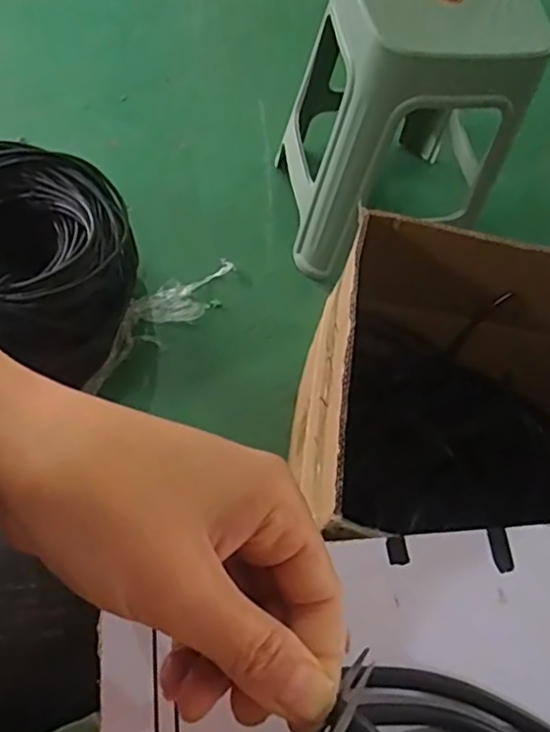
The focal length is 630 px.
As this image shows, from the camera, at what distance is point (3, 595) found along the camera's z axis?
15.86 inches

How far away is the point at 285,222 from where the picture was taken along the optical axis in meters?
1.253

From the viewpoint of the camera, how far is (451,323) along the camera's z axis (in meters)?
0.835

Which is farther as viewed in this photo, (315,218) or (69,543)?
(315,218)

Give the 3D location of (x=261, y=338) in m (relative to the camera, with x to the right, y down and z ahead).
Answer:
(-0.026, -0.052, 1.185)

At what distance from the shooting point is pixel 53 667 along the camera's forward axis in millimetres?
406

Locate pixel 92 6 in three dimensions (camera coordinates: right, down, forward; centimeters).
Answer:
(-42.4, -83.8, 146.8)

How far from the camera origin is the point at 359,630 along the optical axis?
278 mm

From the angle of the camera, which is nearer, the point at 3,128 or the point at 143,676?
the point at 143,676

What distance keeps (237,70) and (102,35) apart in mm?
314

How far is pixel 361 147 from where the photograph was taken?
967mm

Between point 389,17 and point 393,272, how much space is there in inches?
15.80

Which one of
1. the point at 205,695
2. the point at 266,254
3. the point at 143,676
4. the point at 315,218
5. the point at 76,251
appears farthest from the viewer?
the point at 266,254

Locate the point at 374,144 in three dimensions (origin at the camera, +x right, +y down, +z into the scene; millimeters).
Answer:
(149, -332, 955)

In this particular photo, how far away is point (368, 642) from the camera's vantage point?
0.277 metres

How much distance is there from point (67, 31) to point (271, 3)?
0.496 m

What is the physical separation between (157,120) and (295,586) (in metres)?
1.374

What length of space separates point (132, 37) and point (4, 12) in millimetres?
304

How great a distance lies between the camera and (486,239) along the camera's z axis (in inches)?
27.68

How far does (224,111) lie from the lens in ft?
4.668

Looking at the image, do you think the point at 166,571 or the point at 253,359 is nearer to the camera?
the point at 166,571

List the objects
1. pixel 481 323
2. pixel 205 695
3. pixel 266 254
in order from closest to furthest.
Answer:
pixel 205 695 < pixel 481 323 < pixel 266 254

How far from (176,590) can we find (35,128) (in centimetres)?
139.0
